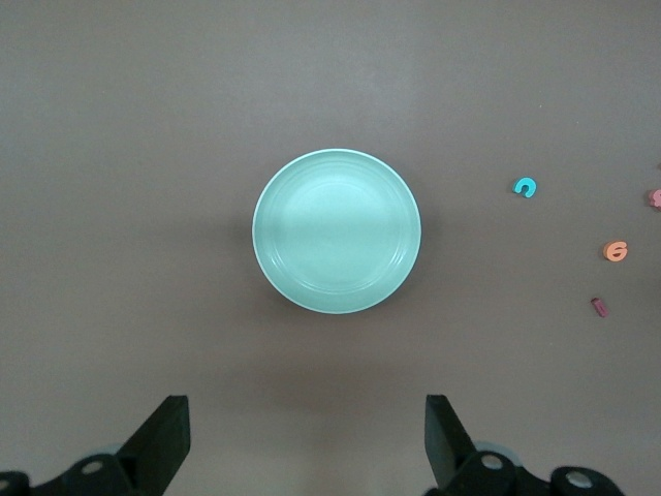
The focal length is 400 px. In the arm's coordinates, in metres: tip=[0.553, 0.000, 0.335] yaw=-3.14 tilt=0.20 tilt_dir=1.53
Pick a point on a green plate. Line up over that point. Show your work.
Green plate: at (337, 228)
Spot straight below the gripper: (326, 225)
Offset right in the picture ≈ 0.012 m
Offset up in the picture ≈ -0.004 m
Picture right, in the arm's axes = (cos(yaw), sin(yaw)) = (cos(-3.14), sin(-3.14)) = (-1.000, -0.002)
Picture up, in the arm's axes = (-sin(yaw), cos(yaw)) = (0.002, -1.000)
Move = offset right × picture right + offset up × picture up = 0.012 × (-1.000, -0.002) + (-0.004) × (0.002, -1.000) = (-0.012, 0.004) m
New position = tip + move = (0.553, 0.000) + (-0.012, 0.004) = (0.541, 0.004) m
Length of the move = √((-0.012)² + 0.004²) = 0.013 m
Lined up before the move (within 0.02 m)? 0.013 < 0.02, so yes
